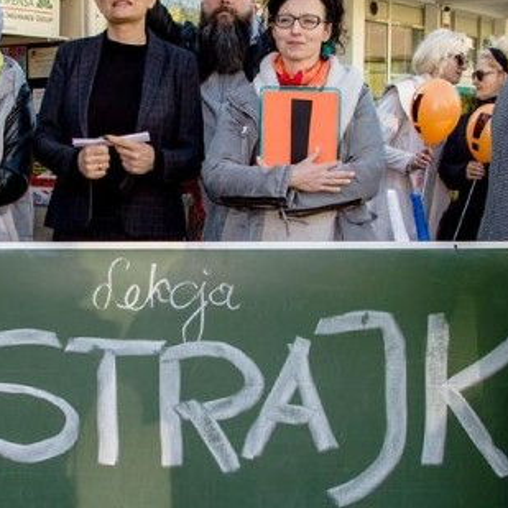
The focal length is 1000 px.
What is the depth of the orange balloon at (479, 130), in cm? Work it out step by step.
Endpoints: (483, 105), (480, 163)
Real span ≈ 32.4 cm
Span in pixels = √((483 − 480)² + (163 − 105)²) = 58 px
Distance from the camera = focal length × real span / span in pixels = 1000 × 32.4 / 58 = 558.6 cm
